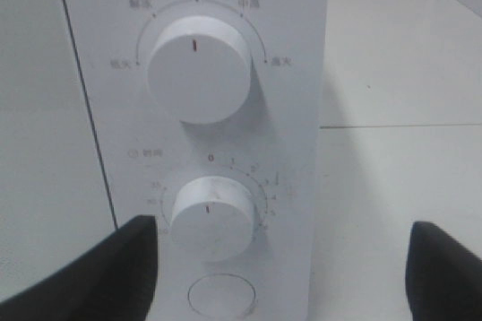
can u tell if the round button is left or right of gripper
Tell me briefly.

Left, that's it.

Say the depth of the round button. Roughly is fine. Tell me briefly.

Approximately 9 inches.

Figure out if the end effector must move up or down in its own image frame to point at the round button. Tell me briefly.

Down from the camera's view.

